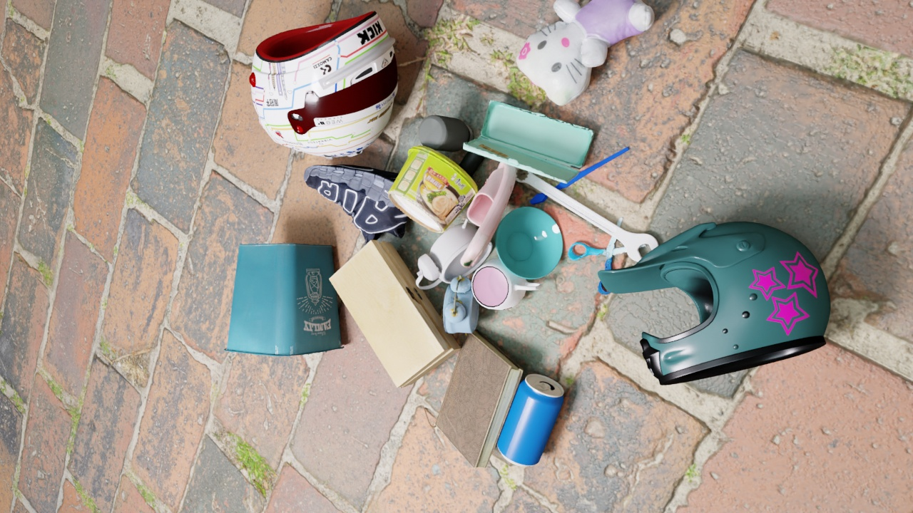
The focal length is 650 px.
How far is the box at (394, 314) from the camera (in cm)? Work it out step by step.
Edge pixels: (355, 253), (430, 370)
True size parallel to the image plane ≈ 25.7 cm
Apparent size = √((430 - 355)² + (370 - 253)²) = 139 px
Depth = focal length · true size / apparent size = 650 · 25.7 / 139 = 120.2 cm
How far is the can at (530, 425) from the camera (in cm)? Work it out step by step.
Edge pixels: (547, 376), (513, 464)
True size parallel to the image plane ≈ 16.2 cm
Apparent size = √((547 - 513)² + (464 - 376)²) = 94 px
Depth = focal length · true size / apparent size = 650 · 16.2 / 94 = 112.0 cm
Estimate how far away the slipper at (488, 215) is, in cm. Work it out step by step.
Edge pixels: (508, 164), (460, 263)
True size parallel to the image plane ≈ 18.0 cm
Apparent size = √((508 - 460)² + (263 - 164)²) = 110 px
Depth = focal length · true size / apparent size = 650 · 18.0 / 110 = 106.4 cm
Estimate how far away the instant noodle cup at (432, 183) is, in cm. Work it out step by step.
Edge pixels: (408, 150), (474, 196)
True size parallel to the image plane ≈ 13.8 cm
Apparent size = √((474 - 408)² + (196 - 150)²) = 80 px
Depth = focal length · true size / apparent size = 650 · 13.8 / 80 = 112.1 cm
